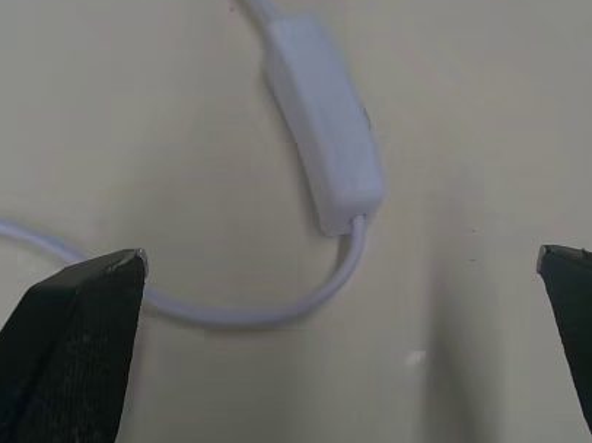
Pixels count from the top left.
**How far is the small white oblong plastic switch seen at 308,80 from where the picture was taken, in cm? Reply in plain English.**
The camera is separated from the small white oblong plastic switch seen at 308,80 by 16 centimeters.

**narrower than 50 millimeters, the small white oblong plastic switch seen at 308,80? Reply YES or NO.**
YES

